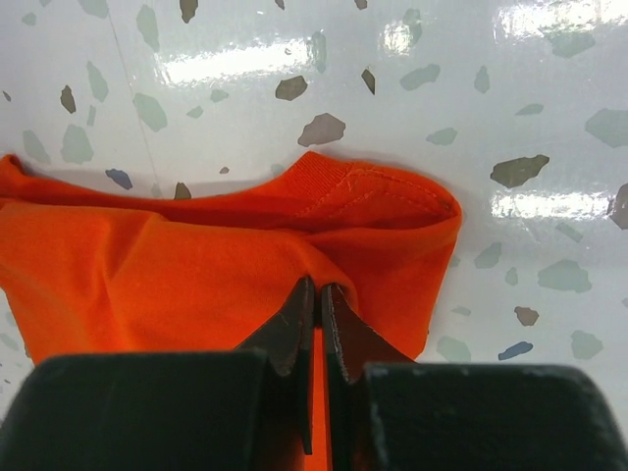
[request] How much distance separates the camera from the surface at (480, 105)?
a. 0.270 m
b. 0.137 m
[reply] b.
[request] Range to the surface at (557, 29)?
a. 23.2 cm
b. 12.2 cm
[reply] b.
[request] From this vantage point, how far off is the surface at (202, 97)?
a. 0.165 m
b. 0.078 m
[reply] a.
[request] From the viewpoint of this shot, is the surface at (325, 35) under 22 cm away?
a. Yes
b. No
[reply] a.
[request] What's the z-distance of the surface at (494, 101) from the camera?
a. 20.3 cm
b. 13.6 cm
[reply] b.
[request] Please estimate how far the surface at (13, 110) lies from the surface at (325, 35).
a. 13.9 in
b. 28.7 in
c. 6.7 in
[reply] c.
